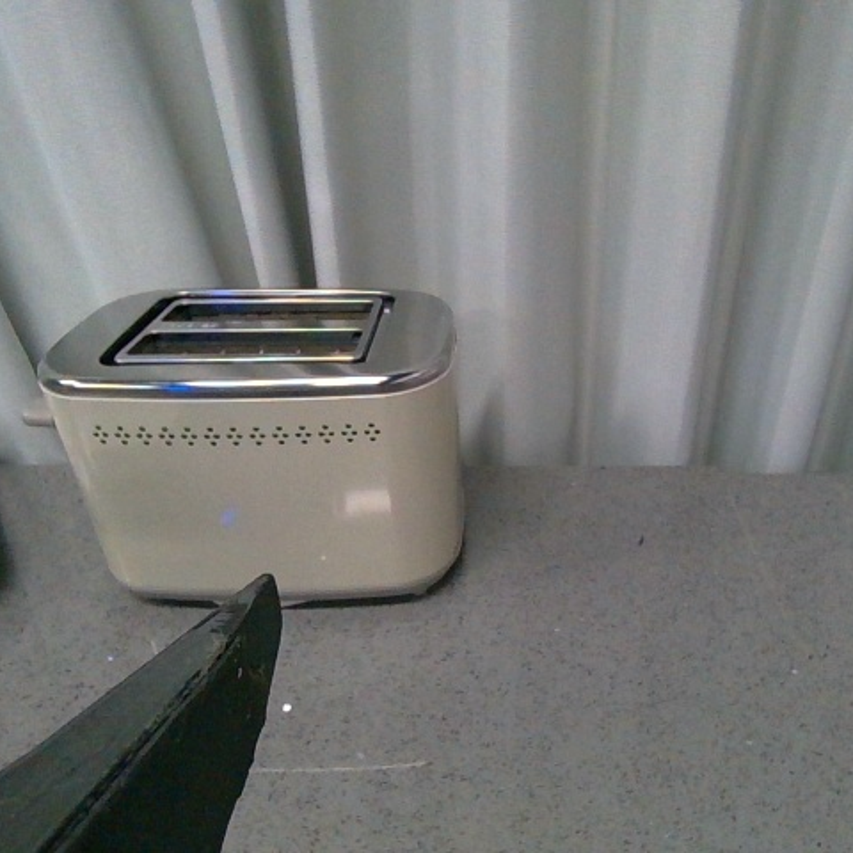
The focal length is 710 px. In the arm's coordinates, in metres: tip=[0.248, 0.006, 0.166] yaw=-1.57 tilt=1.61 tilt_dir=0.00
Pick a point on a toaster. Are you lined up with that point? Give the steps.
Toaster: pixel (269, 446)
Spot straight below the gripper: below the picture
Error right in the picture ≈ -0.148 m
Error up in the picture ≈ 0.286 m
Picture right, in the arm's axes = (cos(yaw), sin(yaw)) = (cos(-1.57), sin(-1.57)) = (0.001, -1.000)
Picture up, in the arm's axes = (-sin(yaw), cos(yaw)) = (1.000, 0.001)
Move = error right × picture right + error up × picture up = -0.148 × (0.001, -1.000) + 0.286 × (1.000, 0.001) = (0.286, 0.148) m
New position = tip + move = (0.248, 0.006) + (0.286, 0.148) = (0.534, 0.154) m
Distance to move = √(0.286² + 0.148²) = 0.322 m
Lined up (within 0.02 m)? 0.322 ≥ 0.02, so no
